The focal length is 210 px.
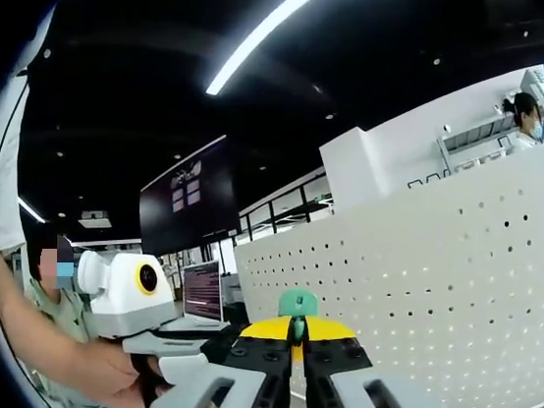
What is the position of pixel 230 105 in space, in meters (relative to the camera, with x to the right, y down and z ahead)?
(-0.520, -1.180, 2.273)

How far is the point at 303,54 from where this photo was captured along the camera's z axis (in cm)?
171.2

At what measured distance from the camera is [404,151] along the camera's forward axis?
2274 millimetres

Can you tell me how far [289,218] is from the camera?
15.264ft

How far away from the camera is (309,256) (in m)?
0.298

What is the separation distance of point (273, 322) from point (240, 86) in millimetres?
2393

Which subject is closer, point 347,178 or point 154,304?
point 154,304

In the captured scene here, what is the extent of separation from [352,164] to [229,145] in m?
2.357

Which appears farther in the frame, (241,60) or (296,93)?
(296,93)

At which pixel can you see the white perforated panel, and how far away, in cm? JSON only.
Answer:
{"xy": [439, 292], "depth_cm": 15.3}

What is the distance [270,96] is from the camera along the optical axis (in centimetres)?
223.9

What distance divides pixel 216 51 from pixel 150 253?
5.893 ft

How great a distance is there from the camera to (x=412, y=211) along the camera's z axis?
0.186 metres

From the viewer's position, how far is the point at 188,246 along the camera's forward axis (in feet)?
2.329

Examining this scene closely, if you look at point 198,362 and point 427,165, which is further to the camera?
point 427,165

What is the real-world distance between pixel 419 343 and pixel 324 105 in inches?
108.53

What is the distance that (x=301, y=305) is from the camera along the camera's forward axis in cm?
11.6

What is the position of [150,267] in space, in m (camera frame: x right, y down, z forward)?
(-0.101, 0.050, 0.145)
